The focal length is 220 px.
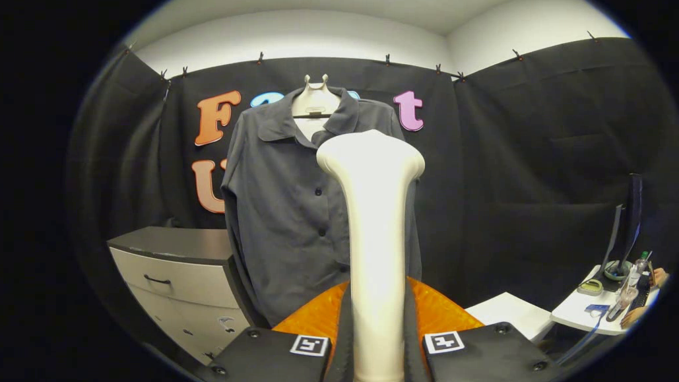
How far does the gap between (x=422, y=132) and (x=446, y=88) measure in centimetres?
48.6

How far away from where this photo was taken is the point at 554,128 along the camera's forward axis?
0.62 metres

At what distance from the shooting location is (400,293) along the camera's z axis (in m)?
0.11

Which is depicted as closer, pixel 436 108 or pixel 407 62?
pixel 436 108

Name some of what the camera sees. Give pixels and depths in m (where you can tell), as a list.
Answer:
- dark grey buttoned shirt [287,210]: 0.452 m
- drawer cabinet [175,276]
- cream garment steamer [373,236]: 0.131 m

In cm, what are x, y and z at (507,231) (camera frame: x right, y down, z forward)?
(92.2, 26.8, 91.6)

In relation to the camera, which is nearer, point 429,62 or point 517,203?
point 517,203

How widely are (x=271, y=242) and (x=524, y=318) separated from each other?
39.22 inches

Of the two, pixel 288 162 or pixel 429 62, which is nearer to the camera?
pixel 288 162

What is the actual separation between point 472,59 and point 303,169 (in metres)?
1.98

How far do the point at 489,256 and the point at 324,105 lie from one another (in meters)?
1.27

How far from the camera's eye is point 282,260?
0.44 m

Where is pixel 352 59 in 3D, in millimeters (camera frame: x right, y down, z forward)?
(36, -959, 1142)

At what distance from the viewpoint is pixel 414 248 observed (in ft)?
1.57

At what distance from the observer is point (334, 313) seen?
0.312 feet

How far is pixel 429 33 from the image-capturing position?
4.891ft

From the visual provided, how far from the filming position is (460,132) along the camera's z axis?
1.23 metres

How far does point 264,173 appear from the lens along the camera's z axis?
456 millimetres
